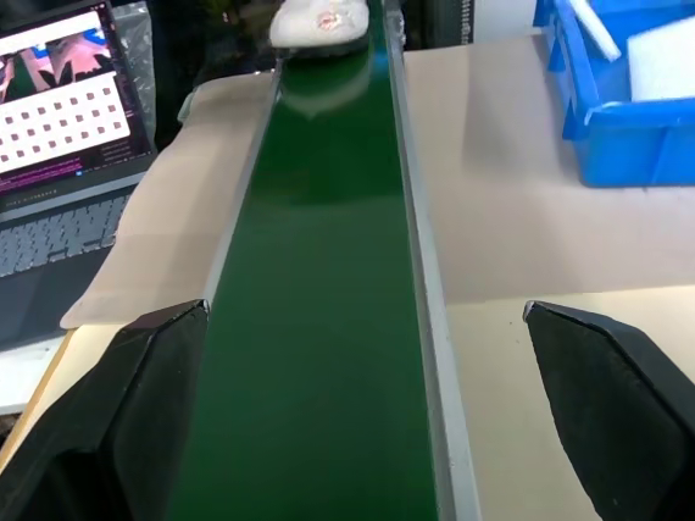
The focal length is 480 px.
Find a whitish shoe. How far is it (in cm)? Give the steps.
Location: (333, 25)
Edge pixels: (271, 27), (367, 27)
Size in the image = 367 - 271 = 96 px
Actual size ≈ 7.5 cm
Distance from the camera = focal length × actual size / size in the image = 480 × 7.5 / 96 = 37.5 cm
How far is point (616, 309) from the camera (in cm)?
23.3
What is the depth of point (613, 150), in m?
0.276
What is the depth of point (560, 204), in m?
0.296
